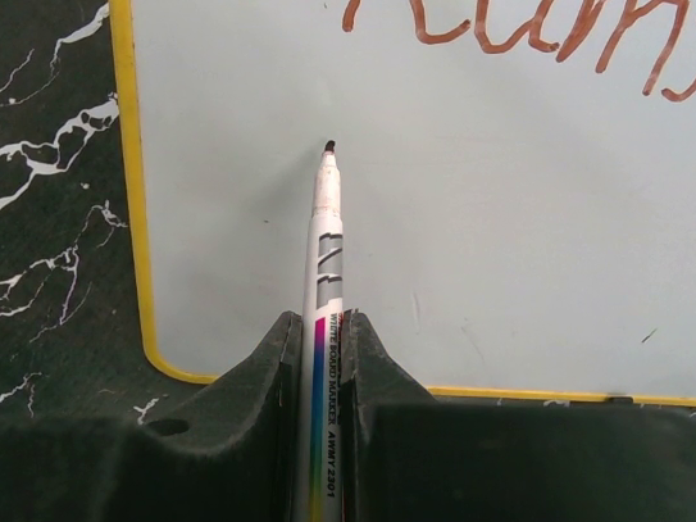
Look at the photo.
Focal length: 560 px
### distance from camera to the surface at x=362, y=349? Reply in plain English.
The surface at x=362, y=349 is at a depth of 11.5 centimetres.

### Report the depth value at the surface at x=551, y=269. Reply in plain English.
From the lens, the surface at x=551, y=269 is about 24.3 centimetres away.

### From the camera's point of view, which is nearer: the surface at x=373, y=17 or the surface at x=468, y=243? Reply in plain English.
When the surface at x=373, y=17 and the surface at x=468, y=243 are compared by distance to the camera, the closer is the surface at x=373, y=17.

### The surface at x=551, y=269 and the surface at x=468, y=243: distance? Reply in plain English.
As the crow flies, the surface at x=551, y=269 to the surface at x=468, y=243 is 4.4 centimetres.

